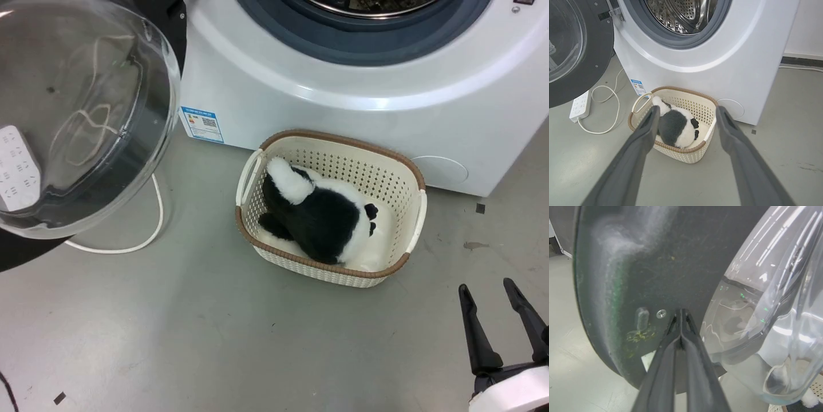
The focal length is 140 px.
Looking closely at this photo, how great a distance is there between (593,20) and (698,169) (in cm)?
59.3

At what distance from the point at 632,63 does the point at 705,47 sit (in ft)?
1.12

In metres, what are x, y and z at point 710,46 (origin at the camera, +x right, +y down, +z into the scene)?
(0.072, -0.168, 0.417)

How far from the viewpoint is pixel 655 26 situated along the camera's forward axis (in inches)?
19.39

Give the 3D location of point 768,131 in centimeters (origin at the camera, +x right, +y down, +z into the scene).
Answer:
(32.9, 11.2, 56.2)

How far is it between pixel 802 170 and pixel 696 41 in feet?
1.75

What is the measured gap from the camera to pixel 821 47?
0.71 m

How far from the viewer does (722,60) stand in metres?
0.41

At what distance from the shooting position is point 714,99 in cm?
50.3

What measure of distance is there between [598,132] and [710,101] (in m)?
0.55

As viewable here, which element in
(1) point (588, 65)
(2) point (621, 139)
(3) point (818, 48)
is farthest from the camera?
(3) point (818, 48)

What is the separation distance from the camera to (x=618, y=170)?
0.06 metres

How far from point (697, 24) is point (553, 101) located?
2.358 feet

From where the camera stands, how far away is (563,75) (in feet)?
1.19

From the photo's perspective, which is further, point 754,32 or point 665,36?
point 665,36

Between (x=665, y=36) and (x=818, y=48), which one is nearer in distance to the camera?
(x=665, y=36)

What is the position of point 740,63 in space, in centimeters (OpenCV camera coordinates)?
(15.4, -11.0, 39.4)

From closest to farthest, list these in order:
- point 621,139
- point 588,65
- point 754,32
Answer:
point 754,32 → point 588,65 → point 621,139

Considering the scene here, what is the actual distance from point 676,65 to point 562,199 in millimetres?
642

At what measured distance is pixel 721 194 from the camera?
0.43 m

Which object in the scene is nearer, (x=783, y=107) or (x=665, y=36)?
(x=665, y=36)

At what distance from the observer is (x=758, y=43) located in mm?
340

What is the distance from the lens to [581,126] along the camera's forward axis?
0.71m
